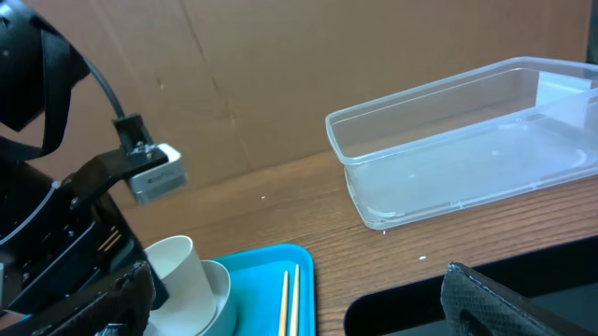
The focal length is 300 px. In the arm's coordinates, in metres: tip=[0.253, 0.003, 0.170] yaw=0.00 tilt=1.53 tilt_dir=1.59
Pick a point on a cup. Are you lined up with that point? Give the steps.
Cup: at (185, 313)
Going straight down, the gripper lands: below the picture
Error right in the picture ≈ -0.152 m
Error up in the picture ≈ 0.118 m
Picture right, in the arm's axes = (cos(yaw), sin(yaw)) = (cos(0.00), sin(0.00)) = (1.000, 0.000)
Picture up, in the arm's axes = (-sin(yaw), cos(yaw)) = (0.000, 1.000)
Move = error right × picture right + error up × picture up = -0.152 × (1.000, 0.000) + 0.118 × (0.000, 1.000) = (-0.152, 0.118) m
Target = tip + move = (0.253, 0.003) + (-0.152, 0.118) = (0.101, 0.121) m
Length of the move = √((-0.152)² + 0.118²) = 0.192 m
Lined up (within 0.02 m)? 0.192 ≥ 0.02, so no
